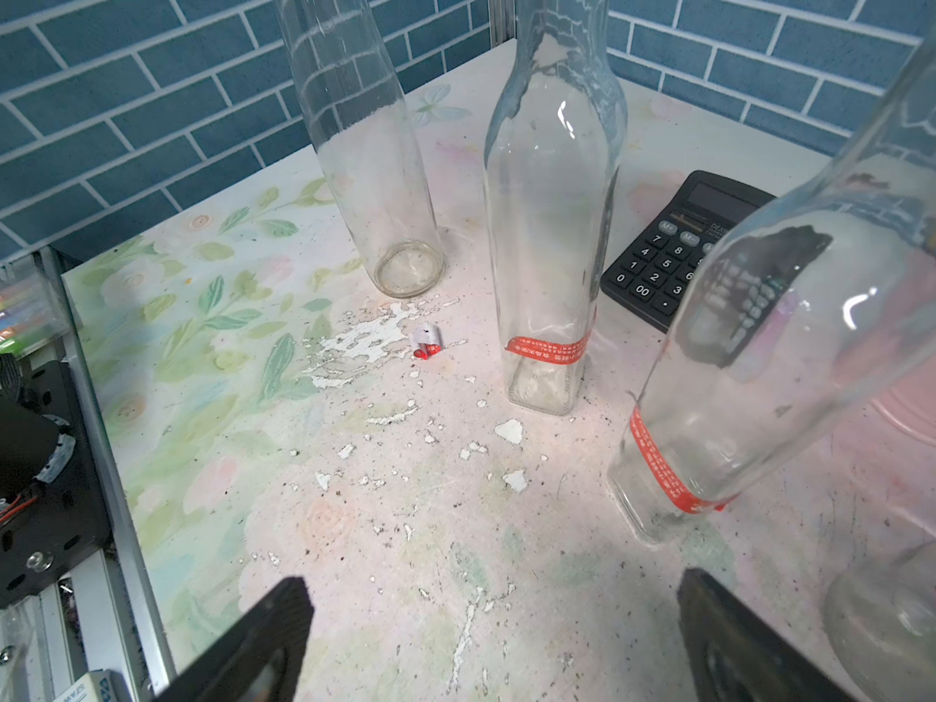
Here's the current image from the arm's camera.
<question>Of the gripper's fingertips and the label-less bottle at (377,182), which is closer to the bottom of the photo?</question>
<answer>the gripper's fingertips</answer>
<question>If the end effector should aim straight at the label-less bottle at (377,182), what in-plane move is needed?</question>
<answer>left 82 millimeters; up 69 millimeters</answer>
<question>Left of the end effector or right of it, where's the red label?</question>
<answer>right</answer>
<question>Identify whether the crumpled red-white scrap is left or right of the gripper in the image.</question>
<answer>left</answer>
